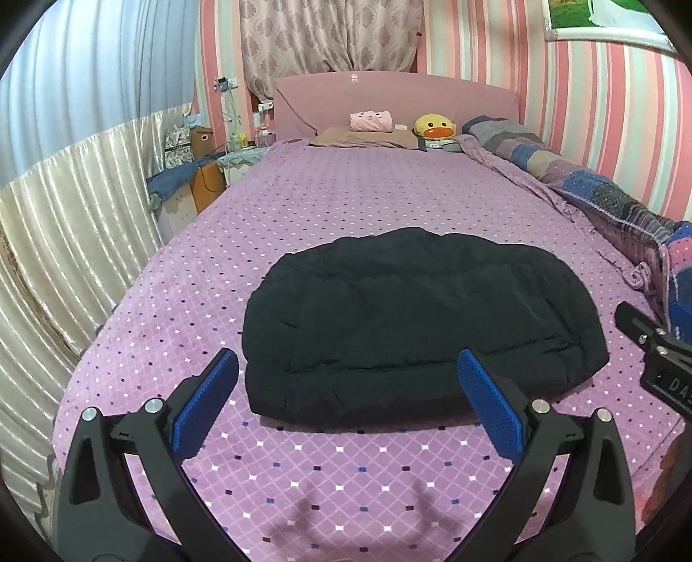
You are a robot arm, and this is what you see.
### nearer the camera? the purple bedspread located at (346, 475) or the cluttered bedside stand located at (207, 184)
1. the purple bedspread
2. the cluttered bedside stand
1. the purple bedspread

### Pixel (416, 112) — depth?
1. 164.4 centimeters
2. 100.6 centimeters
1. 164.4 centimeters

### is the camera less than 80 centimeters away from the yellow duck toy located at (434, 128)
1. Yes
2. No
2. No

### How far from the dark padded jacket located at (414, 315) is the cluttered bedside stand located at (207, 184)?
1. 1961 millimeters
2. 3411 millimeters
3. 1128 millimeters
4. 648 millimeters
1. 1961 millimeters

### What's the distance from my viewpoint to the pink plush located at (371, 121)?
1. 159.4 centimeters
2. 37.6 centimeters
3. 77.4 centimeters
1. 159.4 centimeters

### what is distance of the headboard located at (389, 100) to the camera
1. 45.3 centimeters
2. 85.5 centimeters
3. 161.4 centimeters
3. 161.4 centimeters

